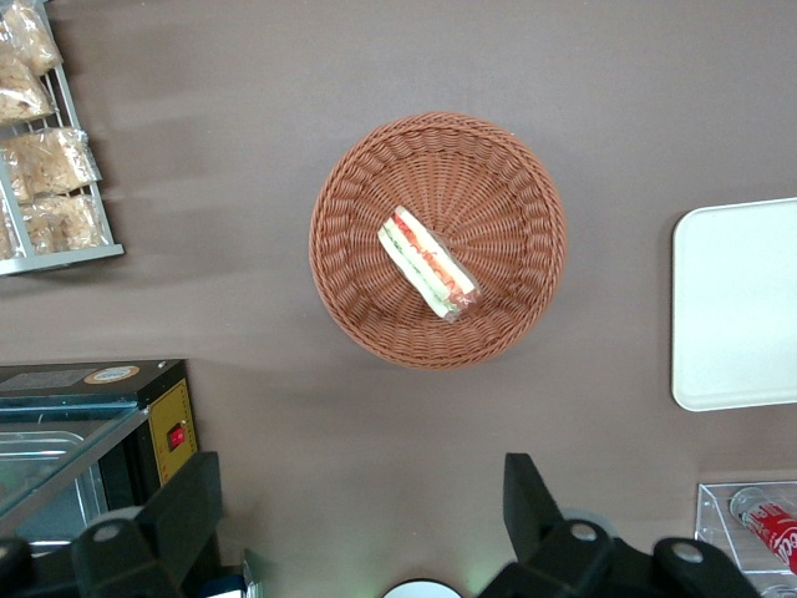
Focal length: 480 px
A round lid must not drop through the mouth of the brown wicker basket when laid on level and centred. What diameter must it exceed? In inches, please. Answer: 11 inches
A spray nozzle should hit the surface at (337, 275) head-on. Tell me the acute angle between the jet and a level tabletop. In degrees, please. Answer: 32 deg
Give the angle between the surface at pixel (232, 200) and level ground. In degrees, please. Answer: 0 deg
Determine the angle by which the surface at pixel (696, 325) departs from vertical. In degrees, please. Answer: 90 deg
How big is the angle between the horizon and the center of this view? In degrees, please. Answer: 78 deg
